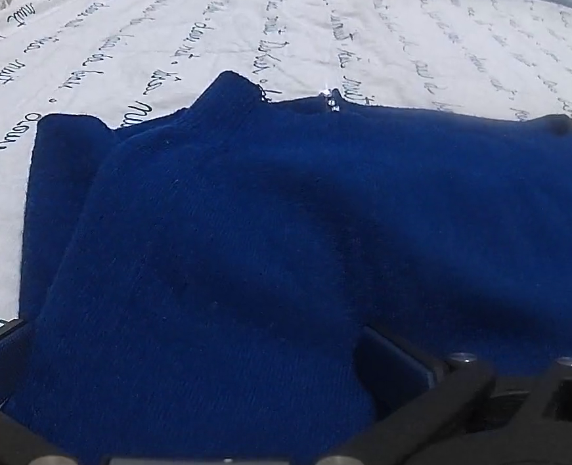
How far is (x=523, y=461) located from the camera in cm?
6.2

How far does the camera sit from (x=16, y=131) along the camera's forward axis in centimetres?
27.5

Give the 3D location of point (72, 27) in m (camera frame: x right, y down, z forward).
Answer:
(-0.207, -0.206, 0.428)

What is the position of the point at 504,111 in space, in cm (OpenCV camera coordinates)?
(17.7, -9.2, 35.8)

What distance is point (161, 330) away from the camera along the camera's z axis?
151 millimetres

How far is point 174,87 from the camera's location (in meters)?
0.333

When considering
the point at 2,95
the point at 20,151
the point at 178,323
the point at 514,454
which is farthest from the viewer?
the point at 2,95

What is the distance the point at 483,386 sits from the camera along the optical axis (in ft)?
0.291

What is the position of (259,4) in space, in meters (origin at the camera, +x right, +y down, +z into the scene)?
(-0.023, -0.253, 0.509)

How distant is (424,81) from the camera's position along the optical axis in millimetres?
382

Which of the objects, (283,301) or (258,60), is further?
(258,60)

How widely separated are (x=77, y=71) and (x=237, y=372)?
301 millimetres

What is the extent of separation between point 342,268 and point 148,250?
70 mm

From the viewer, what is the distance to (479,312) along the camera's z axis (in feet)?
0.542

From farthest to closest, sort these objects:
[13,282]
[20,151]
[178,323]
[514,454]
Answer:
[20,151] → [13,282] → [178,323] → [514,454]

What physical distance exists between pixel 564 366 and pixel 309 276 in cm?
9.8

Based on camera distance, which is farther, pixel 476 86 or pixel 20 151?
pixel 476 86

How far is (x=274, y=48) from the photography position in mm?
406

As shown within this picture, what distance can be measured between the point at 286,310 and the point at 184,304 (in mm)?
33

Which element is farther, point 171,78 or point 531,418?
point 171,78

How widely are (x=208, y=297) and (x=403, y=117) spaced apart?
191mm

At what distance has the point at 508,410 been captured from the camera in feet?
0.296

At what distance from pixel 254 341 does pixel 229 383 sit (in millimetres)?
17
